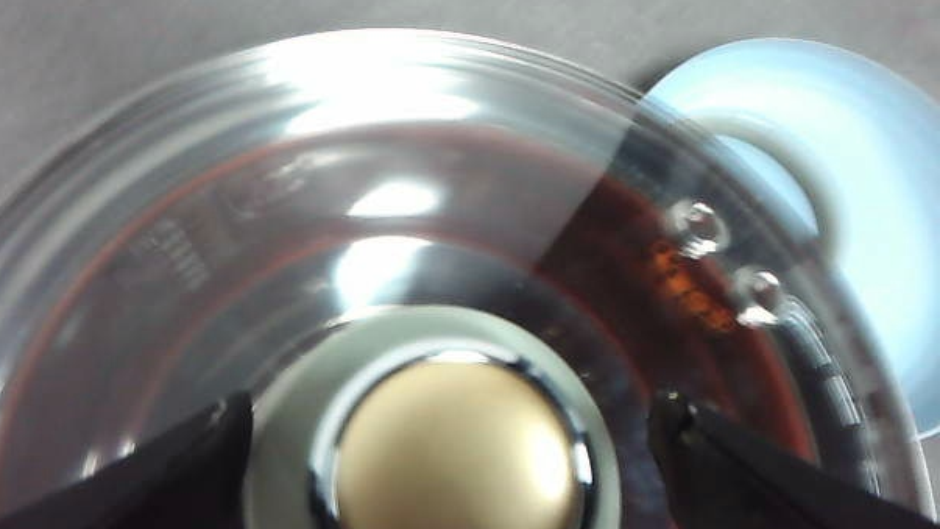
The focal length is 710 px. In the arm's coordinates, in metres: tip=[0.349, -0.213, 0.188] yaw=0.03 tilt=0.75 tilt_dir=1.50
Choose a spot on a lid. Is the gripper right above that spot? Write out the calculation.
Lid: pixel (412, 206)
Spot straight below the gripper: (452, 412)
Offset right in the image ≈ -0.007 m
Offset up in the image ≈ 0.075 m
Image right, in the arm's axes = (cos(yaw), sin(yaw)) = (cos(0.03), sin(0.03)) = (1.000, 0.030)
Image up, in the arm's axes = (-sin(yaw), cos(yaw)) = (-0.030, 1.000)
Move = offset right × image right + offset up × image up = -0.007 × (1.000, 0.030) + 0.075 × (-0.030, 1.000) = (-0.009, 0.075) m
New position = tip + move = (0.349, -0.213) + (-0.009, 0.075) = (0.340, -0.138) m
Length of the move = √((-0.009)² + 0.075²) = 0.076 m
Lined up (within 0.02 m)? 0.076 ≥ 0.02, so no
